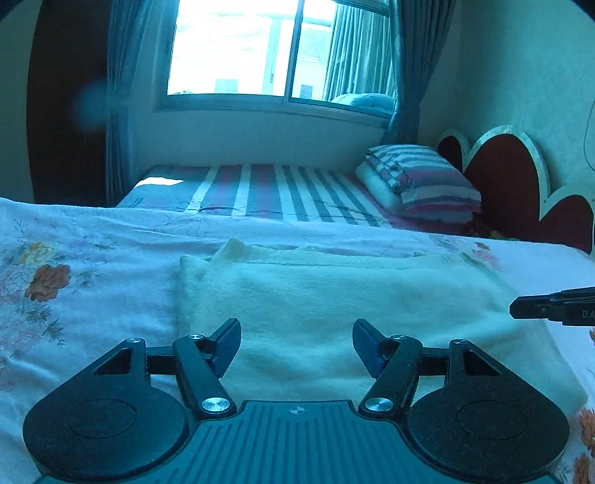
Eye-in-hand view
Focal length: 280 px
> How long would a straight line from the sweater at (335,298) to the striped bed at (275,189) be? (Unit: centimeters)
121.1
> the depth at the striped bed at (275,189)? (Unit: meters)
1.390
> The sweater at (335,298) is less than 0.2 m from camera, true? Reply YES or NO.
NO
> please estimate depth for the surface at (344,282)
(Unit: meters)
0.272
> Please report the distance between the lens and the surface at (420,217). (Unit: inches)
50.3
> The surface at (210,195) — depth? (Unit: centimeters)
121.9
